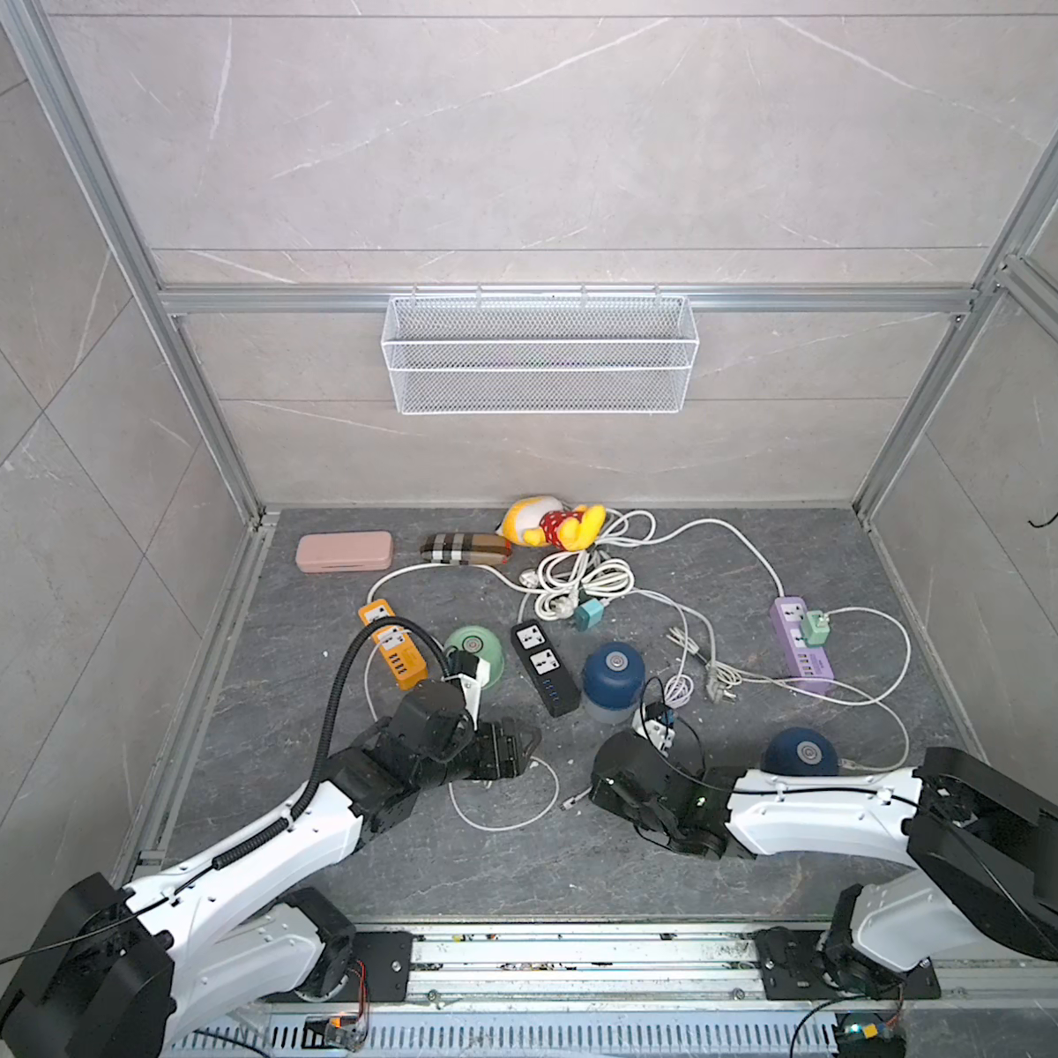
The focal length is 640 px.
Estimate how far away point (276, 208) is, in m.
0.86
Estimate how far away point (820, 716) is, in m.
0.96
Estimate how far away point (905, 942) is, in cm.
58.3
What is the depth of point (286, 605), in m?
1.09
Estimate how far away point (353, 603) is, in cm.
109.6
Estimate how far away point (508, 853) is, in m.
0.83
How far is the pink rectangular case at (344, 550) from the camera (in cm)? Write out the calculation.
Opposite edges: (295, 552), (392, 549)
Physical span: about 17.2 cm
Span in pixels = sqrt((392 - 295)^2 + (552 - 549)^2) = 97 px
Depth = focal length * physical span / span in pixels = 640 * 17.2 / 97 = 113.5 cm
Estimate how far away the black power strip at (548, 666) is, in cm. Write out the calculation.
Opposite edges: (520, 619), (575, 713)
Physical span: about 16.8 cm
Span in pixels = sqrt((575 - 520)^2 + (713 - 619)^2) = 109 px
Depth = focal length * physical span / span in pixels = 640 * 16.8 / 109 = 98.6 cm
